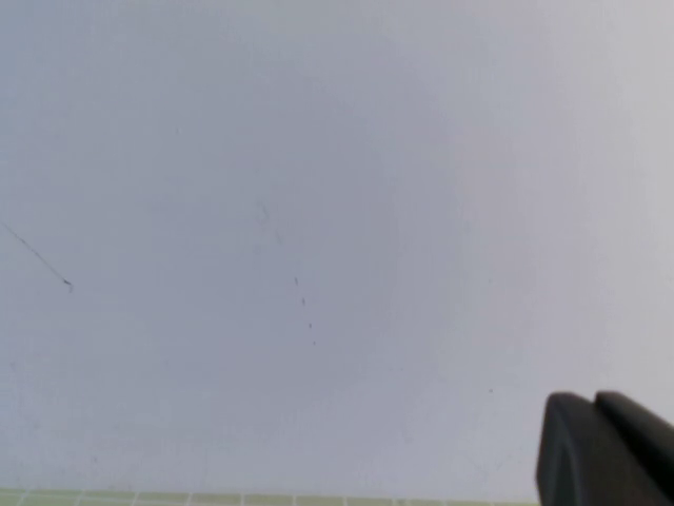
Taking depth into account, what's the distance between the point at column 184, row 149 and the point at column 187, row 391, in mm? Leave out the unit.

217

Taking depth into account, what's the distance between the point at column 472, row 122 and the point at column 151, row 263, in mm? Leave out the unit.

303

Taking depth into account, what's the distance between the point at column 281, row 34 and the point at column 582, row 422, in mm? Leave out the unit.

476

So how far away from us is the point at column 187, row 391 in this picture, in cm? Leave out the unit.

58.3

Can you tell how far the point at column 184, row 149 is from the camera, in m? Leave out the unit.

0.538

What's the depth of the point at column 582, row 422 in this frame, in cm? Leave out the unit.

10.1

